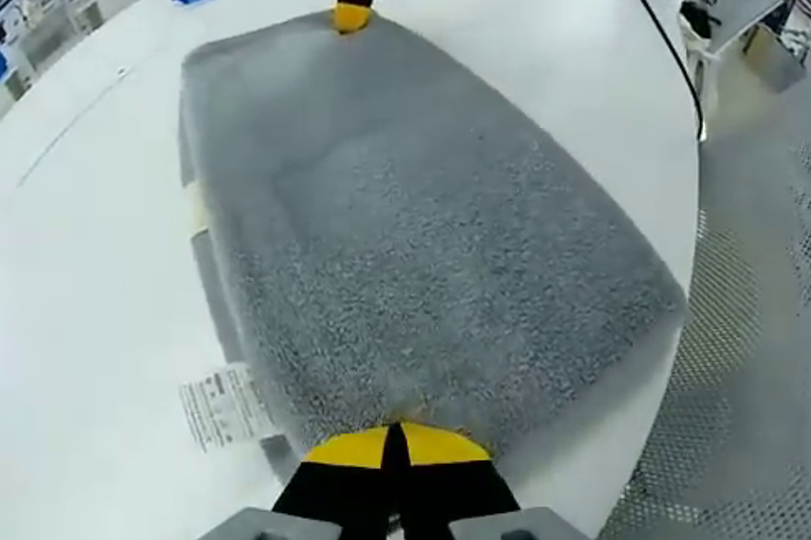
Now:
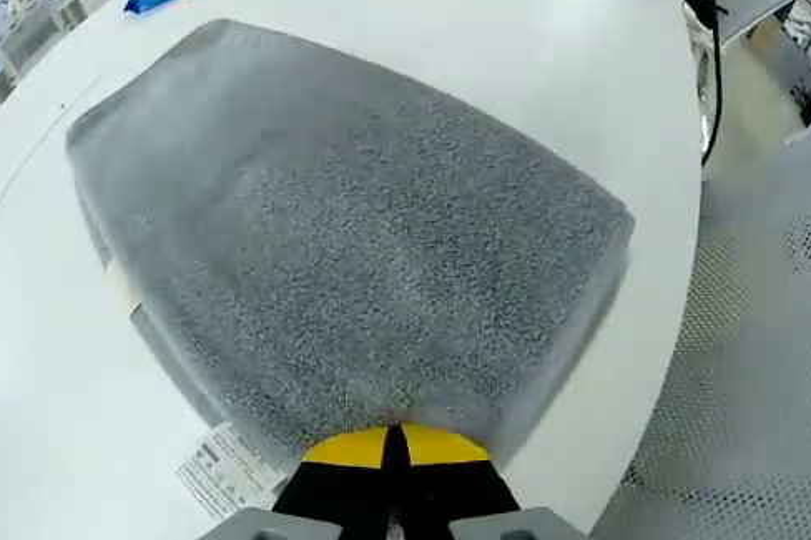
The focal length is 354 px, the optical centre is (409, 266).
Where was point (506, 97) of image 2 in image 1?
[543, 69]
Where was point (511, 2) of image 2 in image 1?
[535, 7]
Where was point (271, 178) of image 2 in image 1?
[381, 97]
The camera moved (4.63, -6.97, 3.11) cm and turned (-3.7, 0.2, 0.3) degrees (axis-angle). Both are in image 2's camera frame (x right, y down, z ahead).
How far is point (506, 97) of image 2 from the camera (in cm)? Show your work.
Match in image 1: (543, 69)
Lens distortion: too large to triangulate
Depth by eye ≈ 19.7 cm
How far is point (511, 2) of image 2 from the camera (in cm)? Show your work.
Match in image 1: (535, 7)
Lens distortion: too large to triangulate
Depth by eye ≈ 26.5 cm
